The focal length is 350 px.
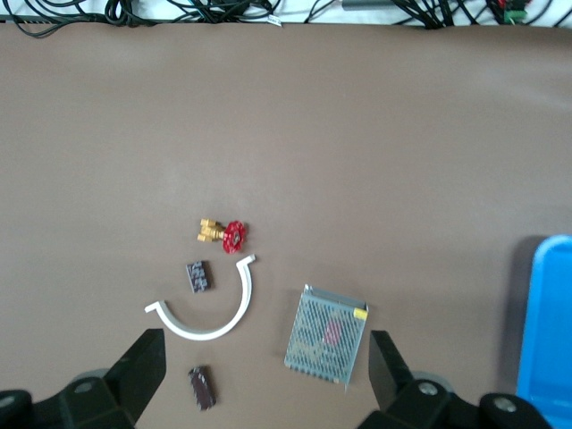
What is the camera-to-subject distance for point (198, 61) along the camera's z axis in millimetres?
576

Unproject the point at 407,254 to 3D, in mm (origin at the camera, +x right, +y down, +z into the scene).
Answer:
(180, 55, 526)

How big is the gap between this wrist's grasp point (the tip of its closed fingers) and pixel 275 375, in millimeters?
432

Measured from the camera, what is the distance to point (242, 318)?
0.561 meters

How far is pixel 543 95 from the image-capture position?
50.2 cm

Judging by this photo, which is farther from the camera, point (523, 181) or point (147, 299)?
point (147, 299)

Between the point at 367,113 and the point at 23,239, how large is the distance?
0.638 meters

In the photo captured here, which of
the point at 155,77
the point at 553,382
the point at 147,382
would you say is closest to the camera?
the point at 147,382

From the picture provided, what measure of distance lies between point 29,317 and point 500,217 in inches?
31.75

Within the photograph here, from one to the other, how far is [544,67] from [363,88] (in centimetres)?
26.1

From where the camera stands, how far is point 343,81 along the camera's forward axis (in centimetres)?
54.2

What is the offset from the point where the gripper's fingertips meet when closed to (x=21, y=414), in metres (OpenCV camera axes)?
(-0.064, -0.008, -0.069)

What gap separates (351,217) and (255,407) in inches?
13.53

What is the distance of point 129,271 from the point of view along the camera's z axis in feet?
1.935

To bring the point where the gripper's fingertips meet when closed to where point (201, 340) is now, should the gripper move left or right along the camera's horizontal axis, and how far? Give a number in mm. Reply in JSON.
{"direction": "left", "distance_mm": 128}

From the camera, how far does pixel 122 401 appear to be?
0.113m

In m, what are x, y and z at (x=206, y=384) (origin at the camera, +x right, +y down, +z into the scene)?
(-0.133, 0.266, 0.551)

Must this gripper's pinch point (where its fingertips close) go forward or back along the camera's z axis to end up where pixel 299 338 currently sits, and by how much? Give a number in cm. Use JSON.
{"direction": "forward", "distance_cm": 35.2}

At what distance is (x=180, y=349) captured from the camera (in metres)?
0.575

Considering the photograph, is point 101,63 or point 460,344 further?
point 101,63

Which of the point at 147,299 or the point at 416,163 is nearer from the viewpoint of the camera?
the point at 416,163

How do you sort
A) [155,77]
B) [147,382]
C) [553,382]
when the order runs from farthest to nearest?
[155,77]
[553,382]
[147,382]

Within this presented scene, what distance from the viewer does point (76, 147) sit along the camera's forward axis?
0.606m

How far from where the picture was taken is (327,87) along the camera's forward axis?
0.546 m

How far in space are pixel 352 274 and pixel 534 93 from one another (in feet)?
1.242

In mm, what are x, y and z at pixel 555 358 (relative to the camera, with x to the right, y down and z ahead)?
(383, 202, 494)

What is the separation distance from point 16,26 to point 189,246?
514 millimetres
